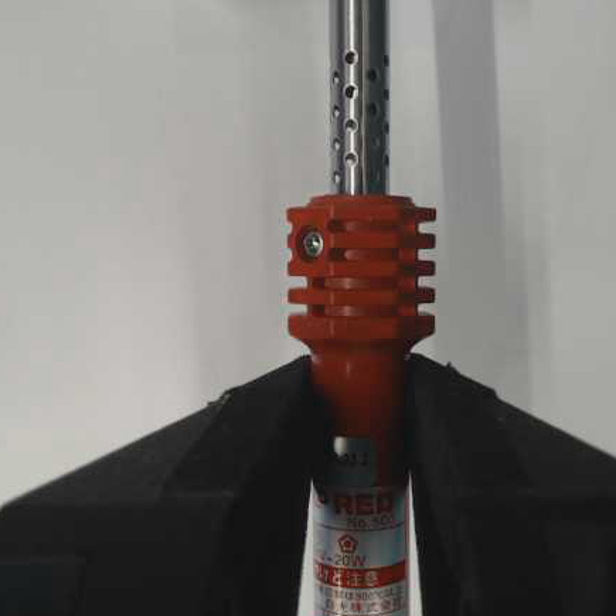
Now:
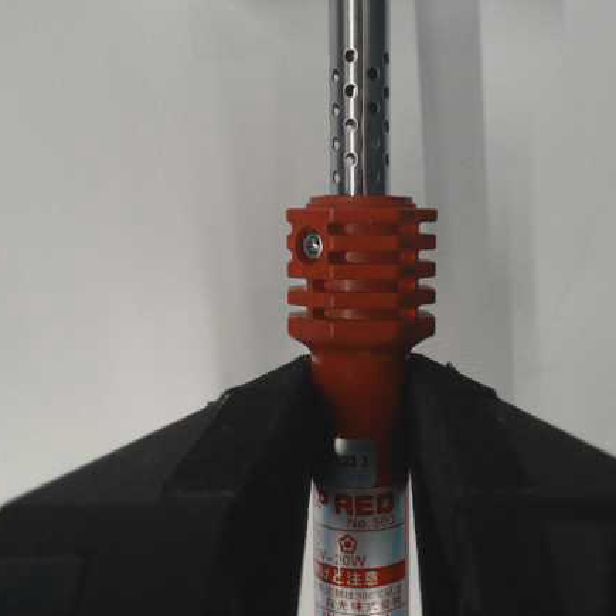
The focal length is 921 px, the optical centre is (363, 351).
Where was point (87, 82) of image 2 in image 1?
[77, 81]
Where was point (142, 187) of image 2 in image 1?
[130, 181]
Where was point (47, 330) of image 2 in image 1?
[40, 320]
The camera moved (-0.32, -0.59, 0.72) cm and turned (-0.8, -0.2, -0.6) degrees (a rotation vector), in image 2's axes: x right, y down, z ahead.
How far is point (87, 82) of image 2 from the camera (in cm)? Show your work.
Match in image 1: (77, 81)
Lens distortion: small
Corrected for the turn = (77, 81) rotated by (0.8, 0.2, 0.6) degrees = (82, 64)
Shift in y = 64 - 82 = -18 px
Pixels from centre = 64 - 351 = -287 px
Depth = (focal length * move down - pixels from centre * move ahead) / shift = (921 * (-0.59) - (-287) * 0.72) / (-18) = (-543.39 - (-206.64)) / (-18) = -336.75 / (-18) = 18.7 cm
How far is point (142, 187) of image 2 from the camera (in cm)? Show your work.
Match in image 1: (130, 181)
Lens distortion: small
Corrected for the turn = (130, 181) rotated by (0.8, 0.2, 0.6) degrees = (135, 165)
Shift in y = 165 - 187 = -22 px
Pixels from centre = 165 - 351 = -186 px
Depth = (focal length * move down - pixels from centre * move ahead) / shift = (921 * (-0.59) - (-186) * 0.72) / (-22) = (-543.39 - (-133.92)) / (-22) = -409.47 / (-22) = 18.6 cm
